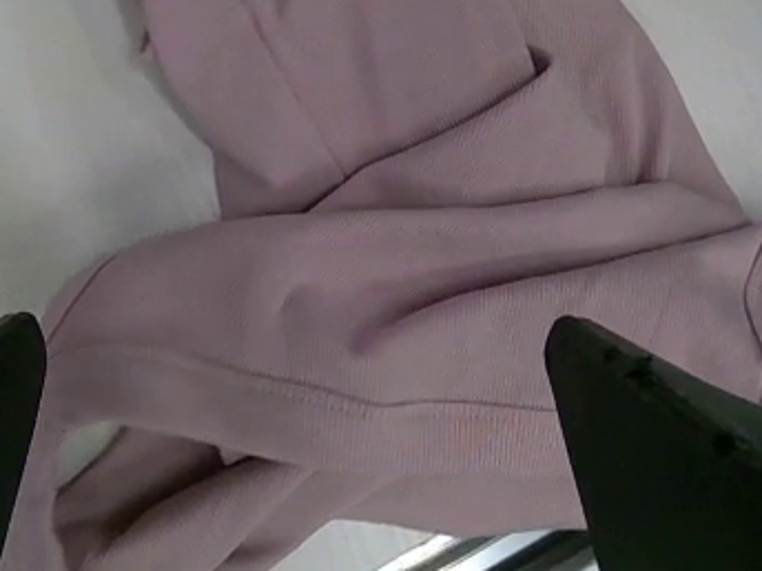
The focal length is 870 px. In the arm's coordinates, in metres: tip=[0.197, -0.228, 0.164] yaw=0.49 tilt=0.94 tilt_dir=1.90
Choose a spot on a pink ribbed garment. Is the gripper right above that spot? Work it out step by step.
Pink ribbed garment: pixel (466, 160)
Going straight down, the gripper lands at: (218, 315)
Offset right in the image ≈ 0.078 m
Offset up in the image ≈ 0.050 m
Image right, in the arm's axes = (cos(yaw), sin(yaw)) = (cos(0.49), sin(0.49)) = (0.882, 0.471)
Image up, in the arm's axes = (-sin(yaw), cos(yaw)) = (-0.471, 0.882)
Move = offset right * image right + offset up * image up = 0.078 * (0.882, 0.471) + 0.050 * (-0.471, 0.882) = (0.045, 0.081) m
New position = tip + move = (0.197, -0.228) + (0.045, 0.081) = (0.242, -0.147) m
Distance to move = sqrt(0.045^2 + 0.081^2) = 0.093 m
Lined up (within 0.02 m)? 0.093 >= 0.02, so no
